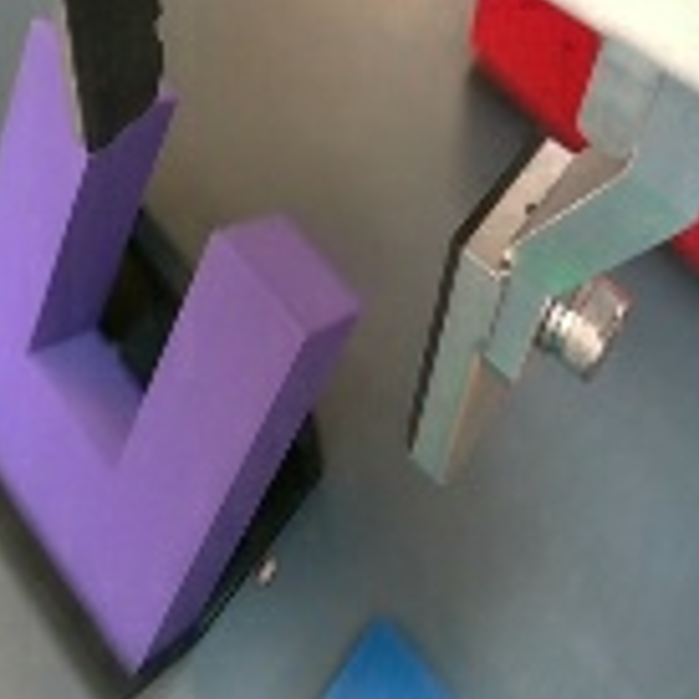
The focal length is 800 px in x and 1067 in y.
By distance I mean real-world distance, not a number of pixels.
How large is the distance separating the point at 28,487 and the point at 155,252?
0.219 feet

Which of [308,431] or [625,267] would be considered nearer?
[308,431]

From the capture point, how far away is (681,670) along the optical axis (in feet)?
0.824

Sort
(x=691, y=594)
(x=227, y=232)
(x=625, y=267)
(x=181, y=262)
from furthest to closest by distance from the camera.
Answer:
(x=625, y=267)
(x=691, y=594)
(x=181, y=262)
(x=227, y=232)

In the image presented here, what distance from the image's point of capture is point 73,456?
0.717 feet

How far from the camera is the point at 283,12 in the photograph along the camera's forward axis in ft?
1.013

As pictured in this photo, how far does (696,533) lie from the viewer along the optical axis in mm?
261

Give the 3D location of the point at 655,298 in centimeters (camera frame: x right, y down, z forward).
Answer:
(9.8, -1.2, 28.0)

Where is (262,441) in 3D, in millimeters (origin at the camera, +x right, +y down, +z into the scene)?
(-22, 17, 196)

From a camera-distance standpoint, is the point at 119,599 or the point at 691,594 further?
the point at 691,594

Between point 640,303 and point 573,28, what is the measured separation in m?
0.071

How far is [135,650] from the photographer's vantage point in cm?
21.9

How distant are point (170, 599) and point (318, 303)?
0.074 m

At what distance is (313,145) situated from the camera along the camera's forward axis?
0.969ft

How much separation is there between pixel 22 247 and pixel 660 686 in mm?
211

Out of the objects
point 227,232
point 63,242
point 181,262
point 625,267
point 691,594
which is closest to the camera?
point 227,232

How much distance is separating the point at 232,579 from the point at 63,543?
0.054m

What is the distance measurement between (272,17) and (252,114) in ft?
0.104

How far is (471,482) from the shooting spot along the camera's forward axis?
0.868 feet

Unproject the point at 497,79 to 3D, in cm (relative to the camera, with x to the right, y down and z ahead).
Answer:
(5.1, -7.2, 29.9)

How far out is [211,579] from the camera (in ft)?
0.759

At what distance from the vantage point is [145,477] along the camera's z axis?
20.7 centimetres

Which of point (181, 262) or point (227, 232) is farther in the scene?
point (181, 262)
